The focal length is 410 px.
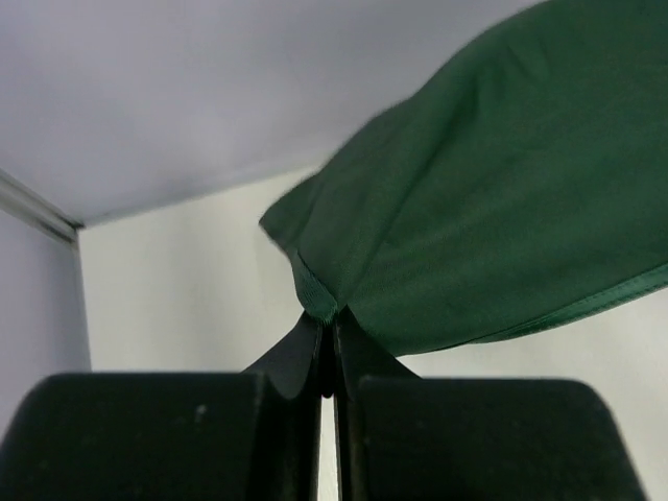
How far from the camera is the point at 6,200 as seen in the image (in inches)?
19.97

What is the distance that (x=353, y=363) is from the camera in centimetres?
8.4

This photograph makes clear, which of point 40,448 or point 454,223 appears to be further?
point 454,223

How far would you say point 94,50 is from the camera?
0.387 meters

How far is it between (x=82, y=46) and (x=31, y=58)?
0.047 m

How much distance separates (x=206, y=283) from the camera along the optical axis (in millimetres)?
570

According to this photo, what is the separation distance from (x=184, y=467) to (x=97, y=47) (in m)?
0.466

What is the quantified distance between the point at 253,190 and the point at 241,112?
133mm

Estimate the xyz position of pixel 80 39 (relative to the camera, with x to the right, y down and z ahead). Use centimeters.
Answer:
(-23.4, -19.7, 37.4)

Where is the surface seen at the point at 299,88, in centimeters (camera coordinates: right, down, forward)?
(-4.5, -20.6, 51.1)

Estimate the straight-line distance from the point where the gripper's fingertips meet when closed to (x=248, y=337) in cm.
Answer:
42.1

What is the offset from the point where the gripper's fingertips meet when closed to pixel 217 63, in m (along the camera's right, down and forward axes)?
(-0.124, -0.224, 0.293)

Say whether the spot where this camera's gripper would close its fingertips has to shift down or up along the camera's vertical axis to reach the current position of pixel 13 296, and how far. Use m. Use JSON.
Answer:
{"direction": "down", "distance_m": 0.034}

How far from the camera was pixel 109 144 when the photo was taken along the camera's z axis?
502 millimetres

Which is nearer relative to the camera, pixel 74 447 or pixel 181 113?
pixel 74 447

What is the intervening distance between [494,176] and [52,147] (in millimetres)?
515

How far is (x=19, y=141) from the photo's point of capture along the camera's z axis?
0.458m

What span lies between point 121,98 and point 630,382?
0.707 m

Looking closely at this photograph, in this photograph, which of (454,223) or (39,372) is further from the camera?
(39,372)

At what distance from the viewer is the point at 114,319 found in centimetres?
55.4

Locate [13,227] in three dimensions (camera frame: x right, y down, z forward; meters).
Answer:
(-0.413, -0.033, 0.519)

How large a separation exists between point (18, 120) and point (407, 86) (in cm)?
46.8

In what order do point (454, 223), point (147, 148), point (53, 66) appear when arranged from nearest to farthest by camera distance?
point (454, 223)
point (53, 66)
point (147, 148)

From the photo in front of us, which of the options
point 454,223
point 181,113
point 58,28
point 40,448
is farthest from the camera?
point 181,113

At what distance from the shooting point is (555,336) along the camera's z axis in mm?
543

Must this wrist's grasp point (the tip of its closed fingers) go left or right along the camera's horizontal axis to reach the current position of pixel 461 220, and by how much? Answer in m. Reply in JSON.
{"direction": "right", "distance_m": 0.059}

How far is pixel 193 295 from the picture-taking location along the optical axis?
564 millimetres
